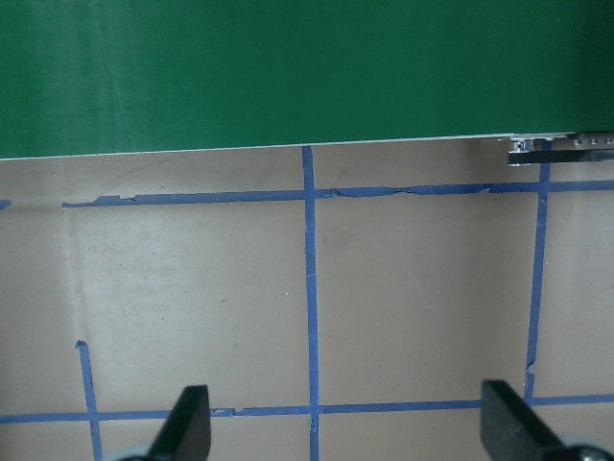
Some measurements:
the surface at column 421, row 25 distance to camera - 35.5 centimetres
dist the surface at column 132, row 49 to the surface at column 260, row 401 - 37.4 centimetres
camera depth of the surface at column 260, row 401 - 49.7 centimetres
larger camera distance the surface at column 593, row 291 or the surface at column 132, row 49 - the surface at column 593, row 291
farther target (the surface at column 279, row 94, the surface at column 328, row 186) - the surface at column 328, row 186
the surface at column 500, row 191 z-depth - 45.4 centimetres
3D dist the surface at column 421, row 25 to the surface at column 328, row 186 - 16.8 centimetres
